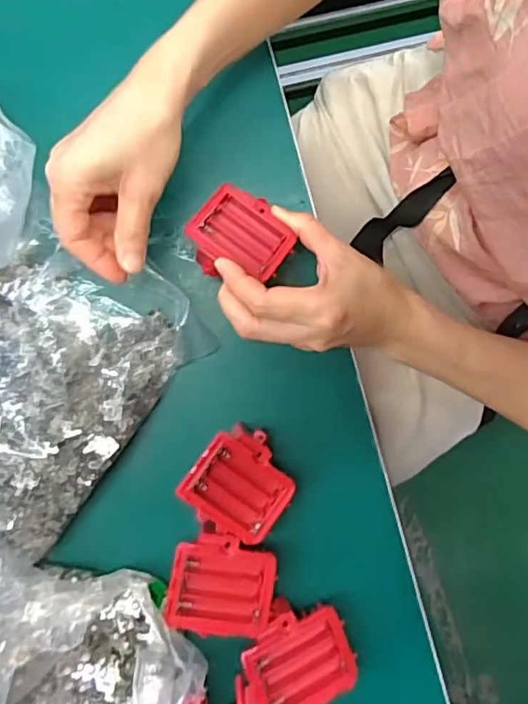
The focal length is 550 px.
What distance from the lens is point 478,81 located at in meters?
0.302

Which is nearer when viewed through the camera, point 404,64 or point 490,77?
point 490,77

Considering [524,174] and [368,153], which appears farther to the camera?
[368,153]

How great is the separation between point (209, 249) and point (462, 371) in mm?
196

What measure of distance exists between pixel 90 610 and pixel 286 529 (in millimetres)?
135

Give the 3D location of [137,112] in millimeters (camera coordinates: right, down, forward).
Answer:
(-73, -140, 298)

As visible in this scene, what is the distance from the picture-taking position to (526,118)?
26.6 centimetres

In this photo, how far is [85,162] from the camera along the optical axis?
0.296m

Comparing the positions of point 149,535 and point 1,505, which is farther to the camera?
point 149,535

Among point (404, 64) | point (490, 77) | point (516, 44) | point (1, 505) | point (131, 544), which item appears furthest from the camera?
point (404, 64)

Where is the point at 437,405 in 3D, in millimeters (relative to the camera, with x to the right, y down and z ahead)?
(151, 41, 487)

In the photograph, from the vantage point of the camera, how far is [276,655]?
0.390 meters

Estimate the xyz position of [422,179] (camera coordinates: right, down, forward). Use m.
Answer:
(0.134, -0.147, 0.436)

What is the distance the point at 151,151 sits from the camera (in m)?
0.306

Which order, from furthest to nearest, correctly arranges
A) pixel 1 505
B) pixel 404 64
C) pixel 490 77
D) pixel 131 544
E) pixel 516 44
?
1. pixel 404 64
2. pixel 131 544
3. pixel 1 505
4. pixel 490 77
5. pixel 516 44

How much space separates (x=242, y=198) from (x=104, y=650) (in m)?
0.311

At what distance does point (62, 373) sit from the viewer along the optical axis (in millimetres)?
387

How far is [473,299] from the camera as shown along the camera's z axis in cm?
44.6

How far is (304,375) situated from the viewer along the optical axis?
423 mm

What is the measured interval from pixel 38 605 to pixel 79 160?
284 mm

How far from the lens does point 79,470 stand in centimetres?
38.4

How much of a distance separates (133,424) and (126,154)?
0.604 feet

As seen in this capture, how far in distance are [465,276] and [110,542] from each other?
33.2 cm
